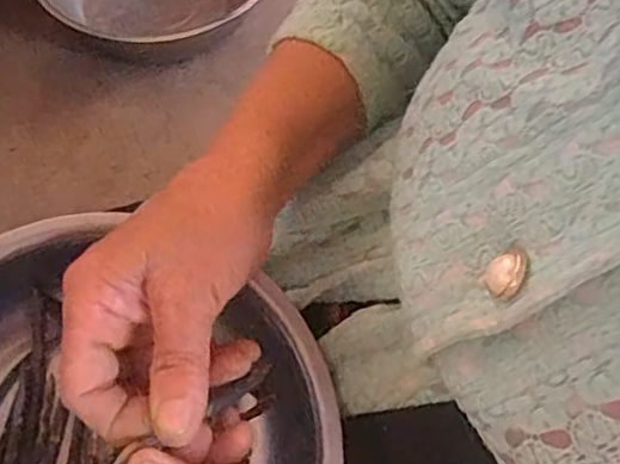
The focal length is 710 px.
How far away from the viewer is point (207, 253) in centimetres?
26.4

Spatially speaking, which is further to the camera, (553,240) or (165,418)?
(165,418)

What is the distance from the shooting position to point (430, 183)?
27.1 centimetres

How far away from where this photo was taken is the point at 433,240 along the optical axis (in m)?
0.263

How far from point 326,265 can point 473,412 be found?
11.8 centimetres

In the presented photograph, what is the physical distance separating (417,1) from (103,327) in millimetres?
226

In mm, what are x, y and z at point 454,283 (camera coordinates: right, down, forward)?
(50, 17, 254)

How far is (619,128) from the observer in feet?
0.692

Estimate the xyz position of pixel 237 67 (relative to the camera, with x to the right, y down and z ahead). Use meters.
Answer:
(-0.099, -0.221, 0.928)

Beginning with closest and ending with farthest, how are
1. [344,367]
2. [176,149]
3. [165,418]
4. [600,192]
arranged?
1. [600,192]
2. [165,418]
3. [344,367]
4. [176,149]

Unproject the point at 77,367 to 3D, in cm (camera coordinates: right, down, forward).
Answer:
(-8.6, 5.0, 25.8)

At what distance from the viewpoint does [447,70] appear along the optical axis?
0.285 meters

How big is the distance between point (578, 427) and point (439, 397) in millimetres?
74

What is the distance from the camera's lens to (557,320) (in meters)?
0.226

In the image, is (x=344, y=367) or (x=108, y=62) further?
(x=108, y=62)

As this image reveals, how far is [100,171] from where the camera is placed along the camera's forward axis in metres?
0.843

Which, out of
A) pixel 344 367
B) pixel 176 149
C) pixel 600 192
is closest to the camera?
pixel 600 192

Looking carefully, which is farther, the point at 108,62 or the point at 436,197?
the point at 108,62

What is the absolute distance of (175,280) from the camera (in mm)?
257

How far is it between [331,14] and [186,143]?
54.6cm

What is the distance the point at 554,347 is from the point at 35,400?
241 millimetres

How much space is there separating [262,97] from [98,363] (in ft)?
0.423

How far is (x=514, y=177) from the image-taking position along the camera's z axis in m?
0.240
